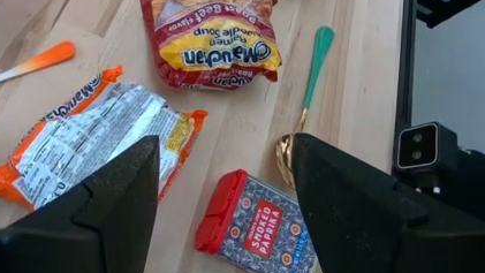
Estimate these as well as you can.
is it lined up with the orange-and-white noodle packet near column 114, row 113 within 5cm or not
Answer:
No
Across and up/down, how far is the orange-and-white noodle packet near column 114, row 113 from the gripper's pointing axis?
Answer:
Left by 7.0cm; down by 6.3cm
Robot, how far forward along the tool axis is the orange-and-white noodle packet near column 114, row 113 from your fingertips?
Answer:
16.3cm
